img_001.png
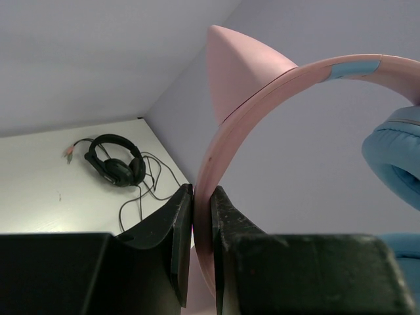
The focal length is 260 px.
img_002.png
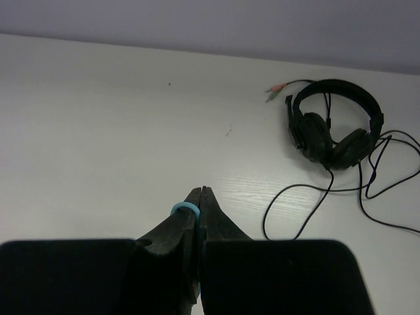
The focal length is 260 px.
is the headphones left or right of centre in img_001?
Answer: left
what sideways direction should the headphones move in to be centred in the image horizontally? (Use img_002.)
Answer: left
